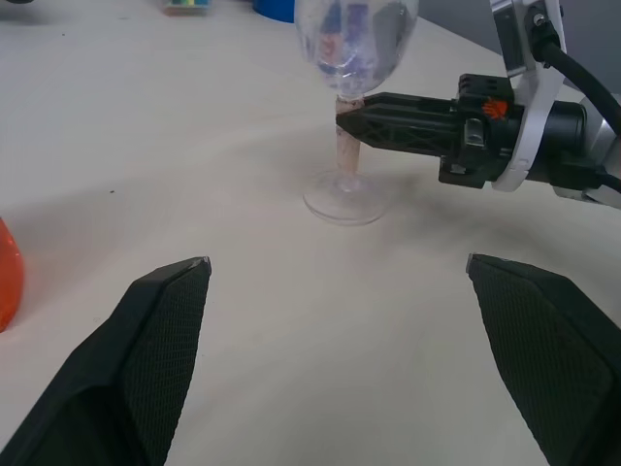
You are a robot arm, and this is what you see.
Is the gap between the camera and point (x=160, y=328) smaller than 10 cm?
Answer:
yes
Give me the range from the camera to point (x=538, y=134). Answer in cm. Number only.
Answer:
20.0
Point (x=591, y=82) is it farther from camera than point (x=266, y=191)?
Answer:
no
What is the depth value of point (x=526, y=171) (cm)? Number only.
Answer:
21.1
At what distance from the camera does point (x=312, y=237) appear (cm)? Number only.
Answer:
26.3
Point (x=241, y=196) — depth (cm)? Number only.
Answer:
27.8
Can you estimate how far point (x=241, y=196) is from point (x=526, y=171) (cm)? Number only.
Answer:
18.3
